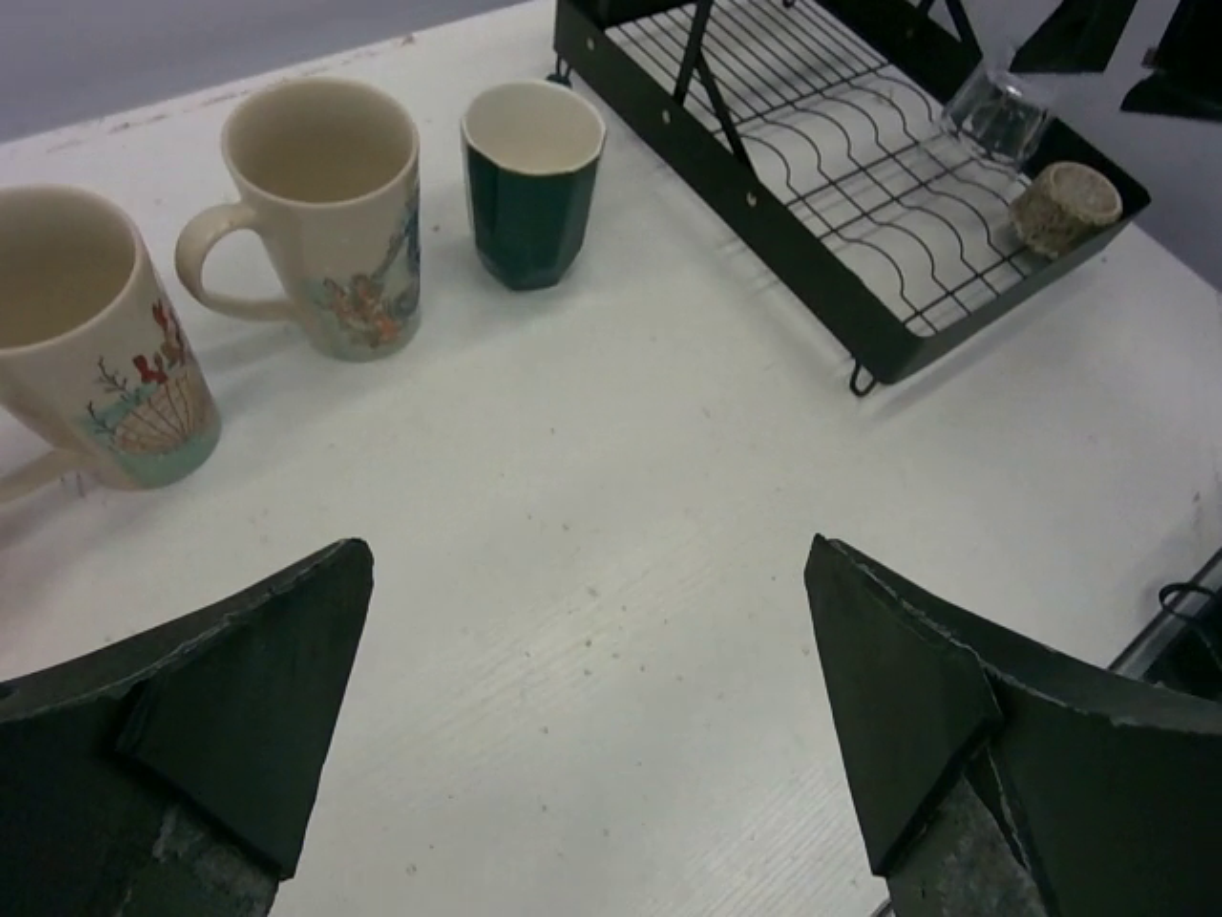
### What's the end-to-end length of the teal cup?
My estimate is 123 millimeters.

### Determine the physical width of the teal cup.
Close to 76 millimeters.

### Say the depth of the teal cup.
About 415 millimeters from the camera.

